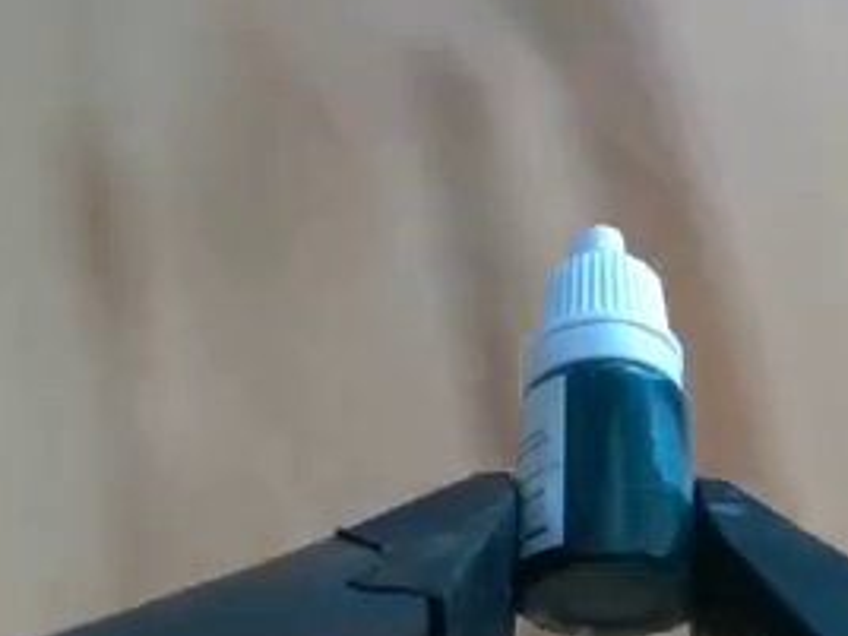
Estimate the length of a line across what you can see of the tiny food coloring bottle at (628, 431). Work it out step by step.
Actual size ≈ 1.7 cm
Opposite edges: (523, 431), (691, 431)
Apparent size = 691 - 523 = 168 px
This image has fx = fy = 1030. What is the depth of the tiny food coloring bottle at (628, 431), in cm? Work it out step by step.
Depth = focal length · actual size / apparent size = 1030 · 1.7 / 168 = 10.4 cm
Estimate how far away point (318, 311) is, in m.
0.28
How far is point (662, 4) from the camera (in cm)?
33.0
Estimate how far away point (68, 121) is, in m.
0.28
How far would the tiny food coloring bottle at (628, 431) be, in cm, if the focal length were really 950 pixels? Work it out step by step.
Depth = focal length · actual size / apparent size = 950 · 1.7 / 168 = 9.6 cm
